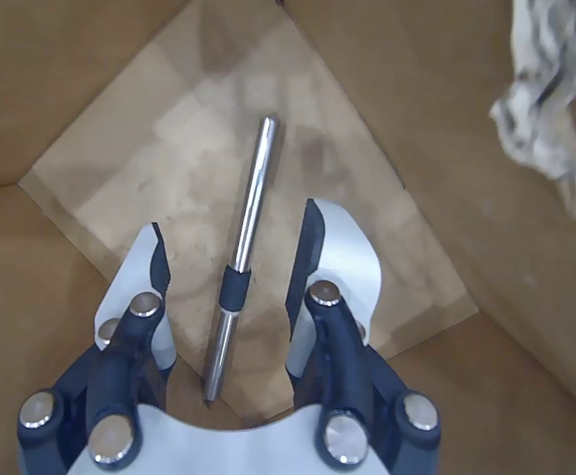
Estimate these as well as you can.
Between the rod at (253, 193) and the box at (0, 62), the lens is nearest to the box.
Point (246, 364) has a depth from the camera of 27.0 cm.
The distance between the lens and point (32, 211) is 20.0 cm.
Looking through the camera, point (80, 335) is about 18.9 cm away.
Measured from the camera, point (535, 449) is 17.9 cm away.
